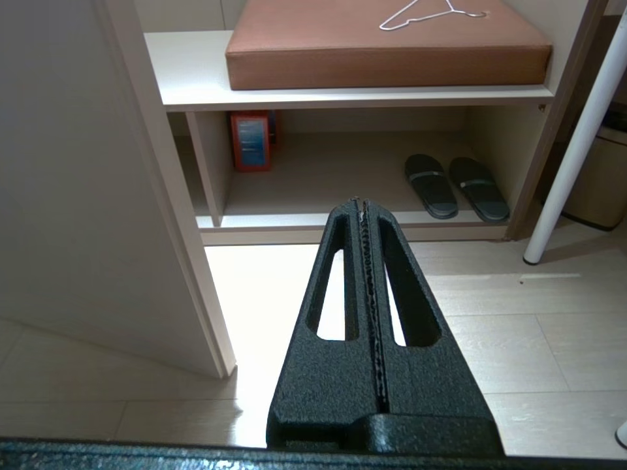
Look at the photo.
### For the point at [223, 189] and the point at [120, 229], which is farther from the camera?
The point at [223, 189].

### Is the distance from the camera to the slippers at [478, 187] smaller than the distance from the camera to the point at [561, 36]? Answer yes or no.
No.

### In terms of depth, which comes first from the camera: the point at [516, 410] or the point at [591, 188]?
The point at [516, 410].

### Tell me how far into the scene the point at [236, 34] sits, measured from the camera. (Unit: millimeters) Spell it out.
Nine hundred forty-one millimetres.

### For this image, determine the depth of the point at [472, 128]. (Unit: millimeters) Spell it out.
One thousand three hundred twenty-seven millimetres.

